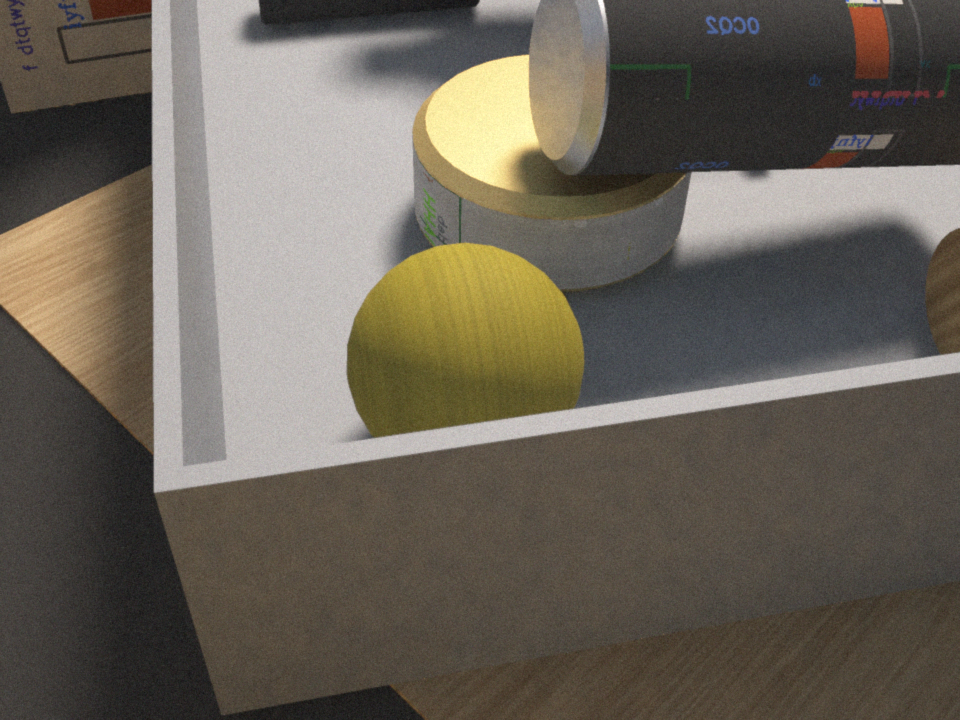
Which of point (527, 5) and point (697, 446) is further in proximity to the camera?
point (527, 5)

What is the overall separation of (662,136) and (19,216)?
0.210m

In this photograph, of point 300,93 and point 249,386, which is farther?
point 300,93

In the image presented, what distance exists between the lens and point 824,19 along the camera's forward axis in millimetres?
281

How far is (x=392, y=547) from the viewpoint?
8.10 inches

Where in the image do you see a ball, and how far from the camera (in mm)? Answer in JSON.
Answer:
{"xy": [462, 343], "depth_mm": 239}

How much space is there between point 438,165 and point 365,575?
14.4 cm

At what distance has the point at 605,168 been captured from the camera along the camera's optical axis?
28.8cm

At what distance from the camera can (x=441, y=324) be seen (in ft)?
0.787

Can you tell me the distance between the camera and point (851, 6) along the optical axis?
285mm

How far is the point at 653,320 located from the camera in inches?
12.61

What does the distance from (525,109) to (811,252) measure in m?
0.099

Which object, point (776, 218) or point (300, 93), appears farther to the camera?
point (300, 93)

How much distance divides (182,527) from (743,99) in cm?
17.4

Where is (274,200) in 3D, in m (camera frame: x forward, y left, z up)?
(0.358, 0.066, 0.052)

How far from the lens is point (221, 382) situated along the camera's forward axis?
29.9 cm

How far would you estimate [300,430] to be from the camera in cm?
28.8

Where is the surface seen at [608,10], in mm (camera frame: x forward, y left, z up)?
(267, -31, 84)
